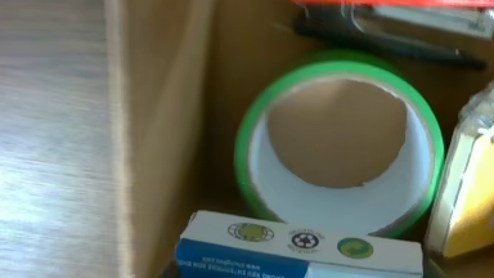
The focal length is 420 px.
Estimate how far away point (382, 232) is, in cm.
19.2
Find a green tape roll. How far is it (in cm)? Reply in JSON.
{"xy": [376, 209], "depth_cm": 20.9}
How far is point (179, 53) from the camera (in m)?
0.168
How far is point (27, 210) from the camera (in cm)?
26.2
